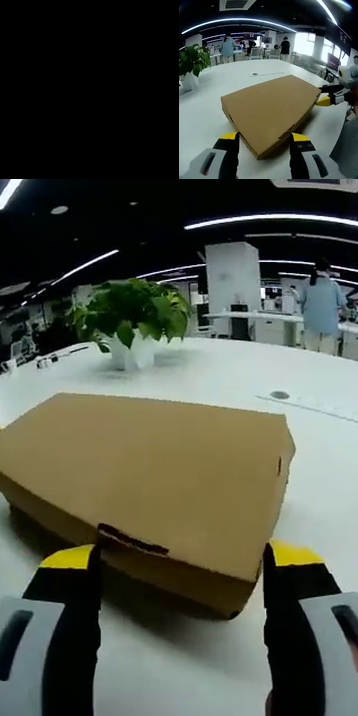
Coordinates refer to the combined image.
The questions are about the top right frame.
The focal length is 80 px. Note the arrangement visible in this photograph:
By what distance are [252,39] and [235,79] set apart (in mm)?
3018

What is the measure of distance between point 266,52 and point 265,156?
3871 millimetres

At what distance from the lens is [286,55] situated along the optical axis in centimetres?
335.6

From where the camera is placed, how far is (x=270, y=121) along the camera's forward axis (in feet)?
0.389

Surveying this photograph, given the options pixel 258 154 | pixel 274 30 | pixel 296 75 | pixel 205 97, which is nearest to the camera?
pixel 258 154

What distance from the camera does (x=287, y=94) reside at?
202mm

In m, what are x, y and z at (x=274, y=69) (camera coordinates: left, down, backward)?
(-0.058, -0.189, -0.712)

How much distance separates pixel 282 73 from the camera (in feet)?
2.051

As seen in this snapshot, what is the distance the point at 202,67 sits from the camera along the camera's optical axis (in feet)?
1.153

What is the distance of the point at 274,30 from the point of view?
4471mm

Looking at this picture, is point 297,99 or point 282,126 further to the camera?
point 297,99

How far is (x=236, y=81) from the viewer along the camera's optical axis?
0.437 metres

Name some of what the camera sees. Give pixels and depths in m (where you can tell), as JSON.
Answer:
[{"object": "closed brown cardboard shoe box", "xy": [271, 106], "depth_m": 0.148}, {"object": "potted green plant", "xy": [189, 65]}, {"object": "grey chair", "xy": [356, 145]}, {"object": "round white table", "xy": [187, 115]}]

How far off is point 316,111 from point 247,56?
9.176 feet

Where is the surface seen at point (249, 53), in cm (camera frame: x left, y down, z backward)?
(65.8, -124.7, -247.0)

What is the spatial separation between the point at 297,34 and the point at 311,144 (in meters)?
5.607

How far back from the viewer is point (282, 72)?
659 millimetres

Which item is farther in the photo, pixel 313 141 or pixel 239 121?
pixel 313 141
